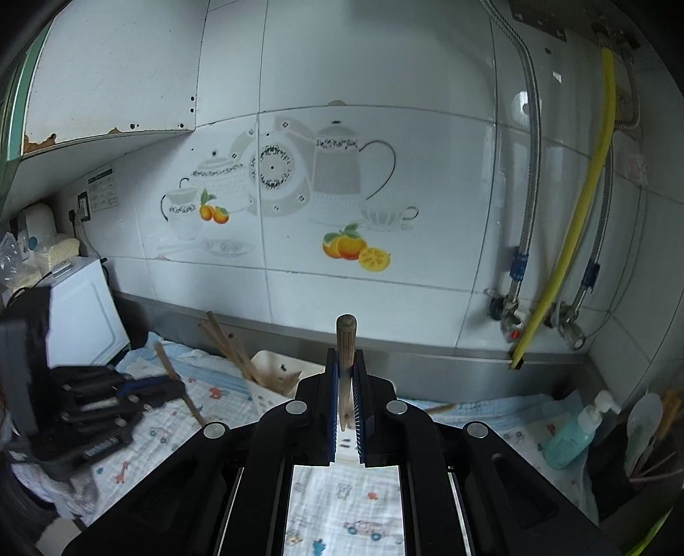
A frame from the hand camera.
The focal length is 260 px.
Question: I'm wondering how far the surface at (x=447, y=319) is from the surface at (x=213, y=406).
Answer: 44.3 cm

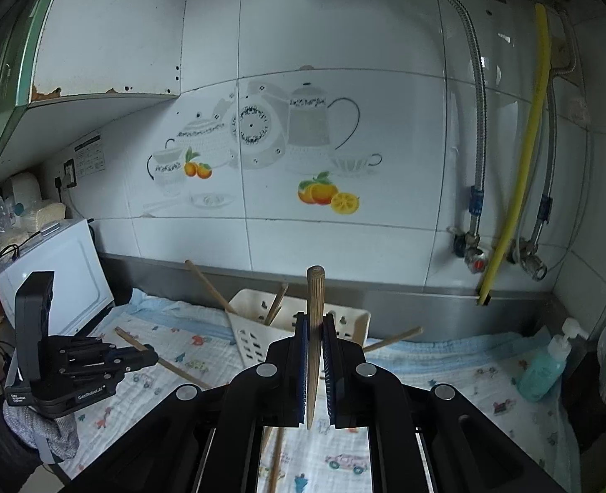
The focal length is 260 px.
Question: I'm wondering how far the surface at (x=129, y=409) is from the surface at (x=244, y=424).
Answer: 43.6 cm

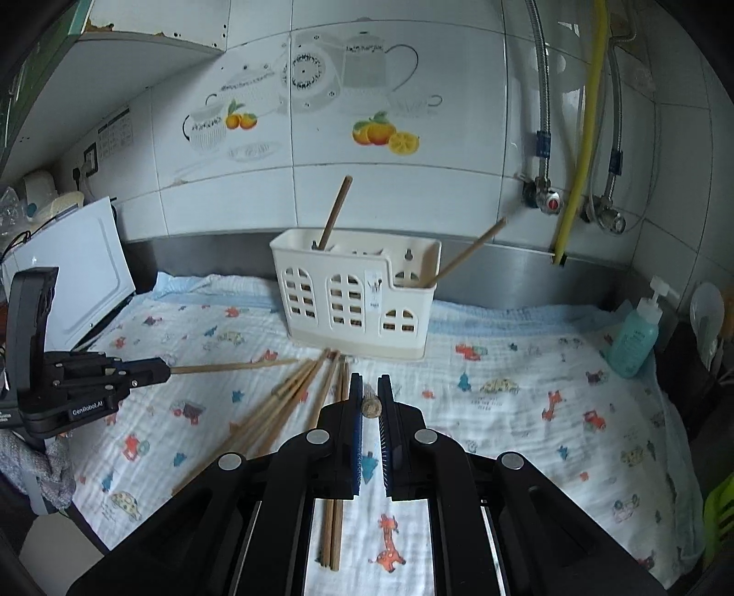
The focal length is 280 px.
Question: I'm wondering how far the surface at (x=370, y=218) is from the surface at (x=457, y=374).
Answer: 27.3 cm

